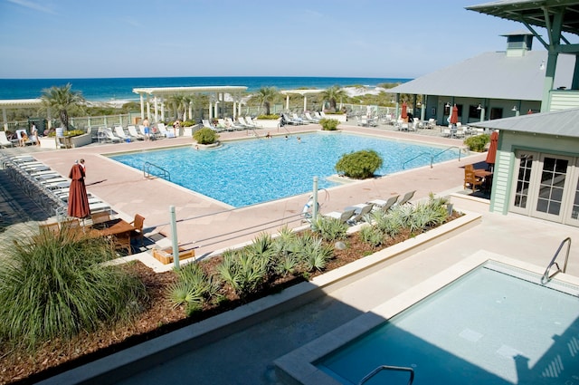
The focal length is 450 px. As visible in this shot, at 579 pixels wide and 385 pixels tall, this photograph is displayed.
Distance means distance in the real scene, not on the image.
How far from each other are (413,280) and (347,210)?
2696 mm

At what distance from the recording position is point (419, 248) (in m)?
8.84

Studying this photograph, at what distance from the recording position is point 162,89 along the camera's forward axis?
87.8 feet

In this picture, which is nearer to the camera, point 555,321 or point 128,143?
point 555,321

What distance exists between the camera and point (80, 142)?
2253 centimetres

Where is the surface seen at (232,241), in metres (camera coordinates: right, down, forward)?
(-1.19, 1.03, 9.35)

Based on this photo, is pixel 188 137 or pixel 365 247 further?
pixel 188 137

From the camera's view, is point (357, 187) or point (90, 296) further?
point (357, 187)

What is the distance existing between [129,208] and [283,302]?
7141mm

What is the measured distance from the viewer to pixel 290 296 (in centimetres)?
639

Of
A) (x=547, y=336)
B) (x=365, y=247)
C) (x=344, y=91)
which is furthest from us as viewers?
(x=344, y=91)

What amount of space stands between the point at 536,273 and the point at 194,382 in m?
6.13

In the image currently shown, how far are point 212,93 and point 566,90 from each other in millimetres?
22367

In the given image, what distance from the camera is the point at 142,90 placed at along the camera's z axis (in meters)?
26.8

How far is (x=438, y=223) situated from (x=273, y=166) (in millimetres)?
10469

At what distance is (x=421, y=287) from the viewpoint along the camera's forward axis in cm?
696

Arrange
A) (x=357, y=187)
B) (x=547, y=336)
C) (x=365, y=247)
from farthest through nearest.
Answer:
1. (x=357, y=187)
2. (x=365, y=247)
3. (x=547, y=336)

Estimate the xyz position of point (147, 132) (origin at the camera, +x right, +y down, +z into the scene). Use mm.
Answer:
(-7798, -3268, 24375)

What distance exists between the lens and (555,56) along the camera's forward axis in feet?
38.2

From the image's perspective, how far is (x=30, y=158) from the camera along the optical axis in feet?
53.0

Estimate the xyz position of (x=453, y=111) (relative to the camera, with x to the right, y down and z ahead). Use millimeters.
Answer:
(10005, -4906, 27141)

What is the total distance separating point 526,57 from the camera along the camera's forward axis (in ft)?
101

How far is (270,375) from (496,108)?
28.2 metres
